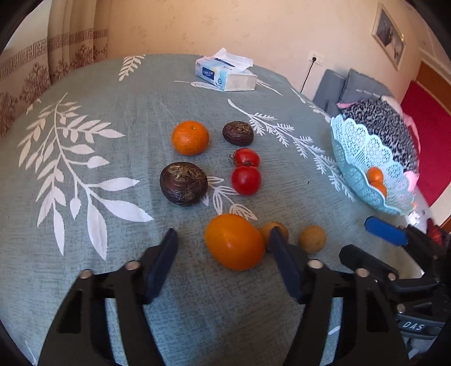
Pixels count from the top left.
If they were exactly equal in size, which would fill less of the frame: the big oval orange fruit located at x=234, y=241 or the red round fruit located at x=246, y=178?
the red round fruit
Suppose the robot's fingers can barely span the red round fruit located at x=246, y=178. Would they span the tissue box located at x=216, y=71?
no
